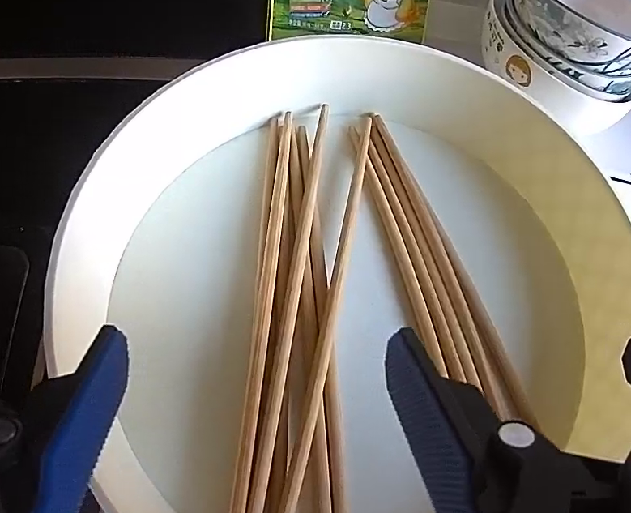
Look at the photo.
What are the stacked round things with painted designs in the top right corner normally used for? Holding food or soup
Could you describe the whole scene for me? A round, pale container holds two loose groups of thin wooden sticks that look like chopsticks. Two blue and black gripper fingers reach in from the lower part of the view. Behind the container are a dark surface, a colourful green printed item and a stack of decorated bowls.
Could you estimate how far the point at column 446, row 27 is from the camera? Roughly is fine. About 37 centimetres.
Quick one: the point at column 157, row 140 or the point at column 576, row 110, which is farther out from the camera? Looks like the point at column 576, row 110.
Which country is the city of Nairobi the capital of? Nairobi is the capital of Kenya.
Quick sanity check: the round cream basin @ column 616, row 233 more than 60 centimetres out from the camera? no
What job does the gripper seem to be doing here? It seems to be reaching in to pick up some of the wooden sticks.
